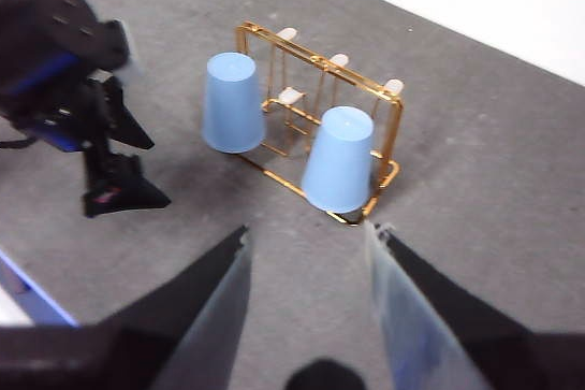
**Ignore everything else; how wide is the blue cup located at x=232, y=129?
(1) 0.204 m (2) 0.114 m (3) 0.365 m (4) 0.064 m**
(4)

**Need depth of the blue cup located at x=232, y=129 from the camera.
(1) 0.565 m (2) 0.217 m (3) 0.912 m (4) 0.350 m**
(1)

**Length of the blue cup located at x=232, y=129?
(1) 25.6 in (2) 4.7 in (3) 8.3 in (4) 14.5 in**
(2)

